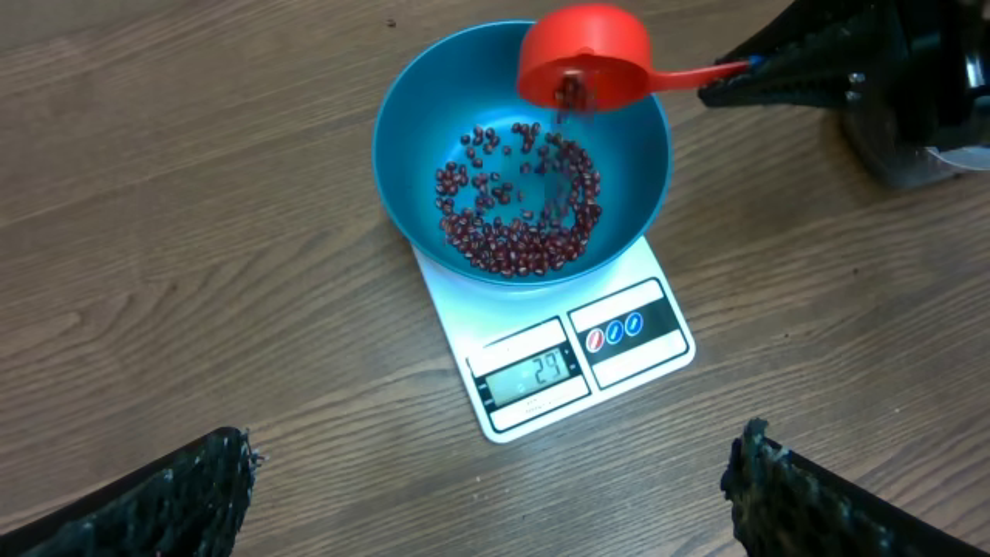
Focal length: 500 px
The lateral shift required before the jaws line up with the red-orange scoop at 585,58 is 38 millimetres right.
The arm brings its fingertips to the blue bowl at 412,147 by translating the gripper 53 millimetres left, 8 millimetres up and 250 millimetres forward.
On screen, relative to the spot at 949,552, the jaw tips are higher.
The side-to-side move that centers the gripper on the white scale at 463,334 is 22 millimetres left.
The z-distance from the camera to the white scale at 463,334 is 331 millimetres.
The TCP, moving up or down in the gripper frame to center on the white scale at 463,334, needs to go 106 millimetres down.
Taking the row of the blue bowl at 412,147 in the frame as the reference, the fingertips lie below it.
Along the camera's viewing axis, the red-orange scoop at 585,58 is 214 millimetres out.
